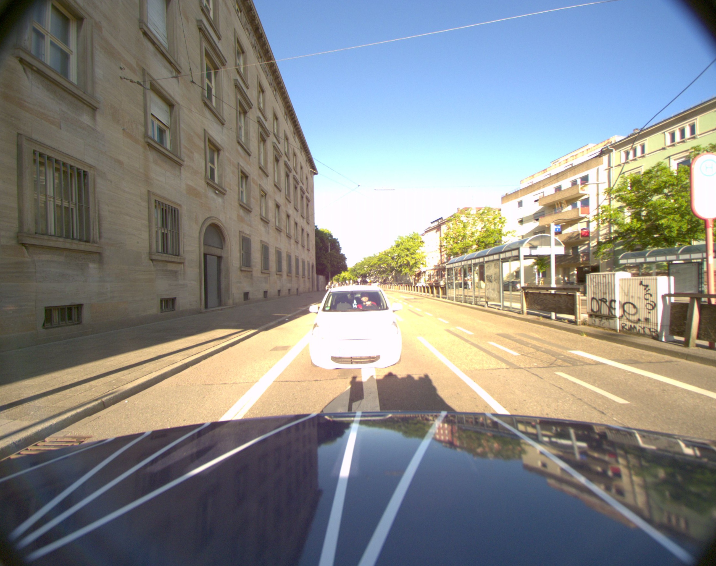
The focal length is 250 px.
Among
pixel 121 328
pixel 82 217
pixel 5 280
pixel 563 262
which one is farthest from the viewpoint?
pixel 563 262

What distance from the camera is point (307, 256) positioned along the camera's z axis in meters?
35.2

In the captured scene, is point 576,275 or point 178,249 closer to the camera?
point 178,249

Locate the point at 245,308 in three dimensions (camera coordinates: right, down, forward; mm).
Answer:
(-6955, 1370, 15431)

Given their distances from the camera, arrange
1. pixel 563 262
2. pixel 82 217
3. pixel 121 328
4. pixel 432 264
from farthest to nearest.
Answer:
pixel 432 264, pixel 563 262, pixel 121 328, pixel 82 217

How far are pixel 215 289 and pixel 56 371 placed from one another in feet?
29.6

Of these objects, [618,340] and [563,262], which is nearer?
[618,340]

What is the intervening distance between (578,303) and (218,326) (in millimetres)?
11521

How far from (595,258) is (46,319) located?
36.1 metres

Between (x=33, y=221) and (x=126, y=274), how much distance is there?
2.39 meters

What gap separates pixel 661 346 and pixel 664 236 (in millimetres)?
24755

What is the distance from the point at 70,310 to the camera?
647cm

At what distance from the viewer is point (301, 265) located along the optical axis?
1242 inches

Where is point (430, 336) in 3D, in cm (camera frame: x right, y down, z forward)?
(214, 151, 756)

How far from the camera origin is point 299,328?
31.2ft

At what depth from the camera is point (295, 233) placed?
2872cm

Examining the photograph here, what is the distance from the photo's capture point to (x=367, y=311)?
5366 mm

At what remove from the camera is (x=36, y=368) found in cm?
478

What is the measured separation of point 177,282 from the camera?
33.5 ft

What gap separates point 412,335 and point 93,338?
9017 millimetres

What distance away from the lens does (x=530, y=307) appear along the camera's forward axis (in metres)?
9.11

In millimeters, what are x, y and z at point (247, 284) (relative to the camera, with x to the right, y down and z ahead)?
(-7357, -111, 16475)

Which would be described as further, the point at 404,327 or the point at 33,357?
the point at 404,327
